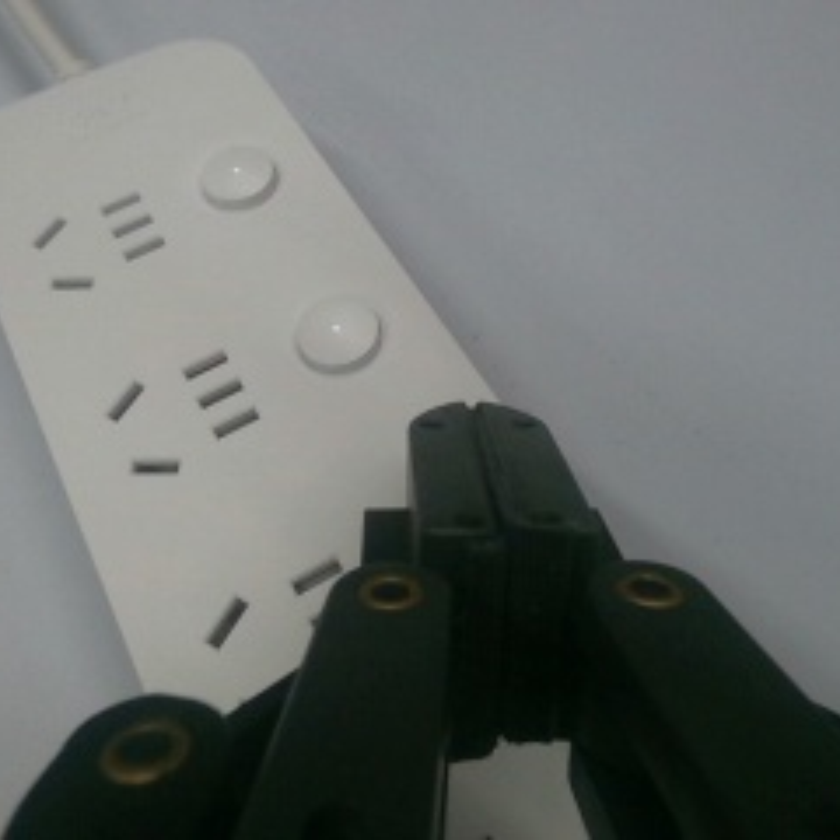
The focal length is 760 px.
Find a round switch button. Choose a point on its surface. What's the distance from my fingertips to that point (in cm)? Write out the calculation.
Where the fingertips would meet: at (447, 478), depth ≈ 11.2 cm
Round switch button: at (243, 176), depth ≈ 14.1 cm
Forward = object depth - fingertip depth = 14.1 - 11.2 = 2.9 cm
Right of the fingertips ≈ -3.5 cm
Down from the fingertips ≈ -5.4 cm
Total distance = √(forward² + right² + down²) = √(2.9² + (-3.5)² + (-5.4)²) = 7.1 cm
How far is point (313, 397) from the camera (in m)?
0.122
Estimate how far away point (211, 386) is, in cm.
12.3
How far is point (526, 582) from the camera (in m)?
0.077
